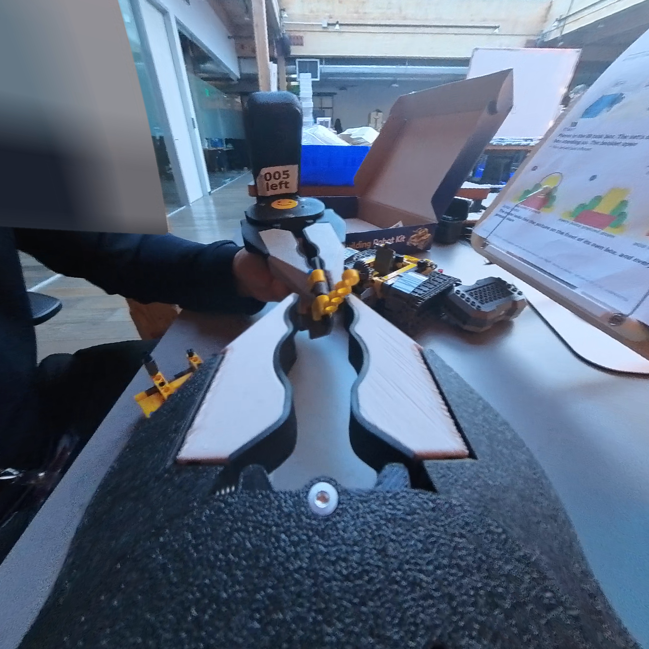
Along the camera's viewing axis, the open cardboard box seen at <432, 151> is 61.2 cm out.
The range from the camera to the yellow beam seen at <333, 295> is 14.8 cm.
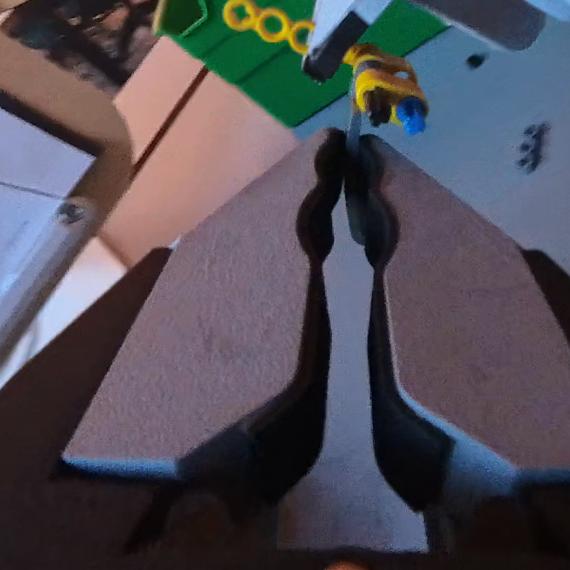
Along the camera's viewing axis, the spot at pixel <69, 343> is 8.5 cm out.
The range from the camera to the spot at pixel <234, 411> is 7.4 cm.
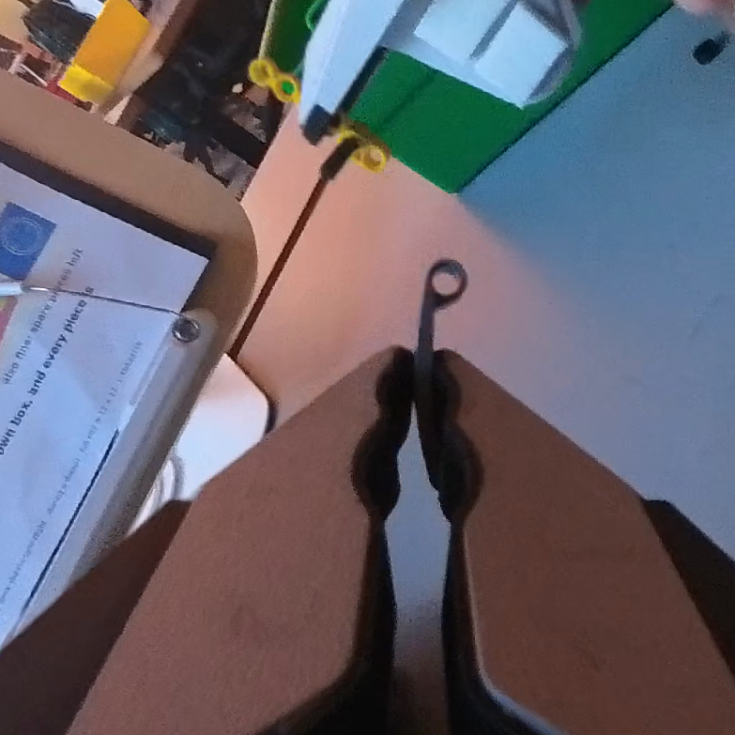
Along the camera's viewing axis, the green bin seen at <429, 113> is 32.8 cm out.
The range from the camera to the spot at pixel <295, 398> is 39.8 cm.
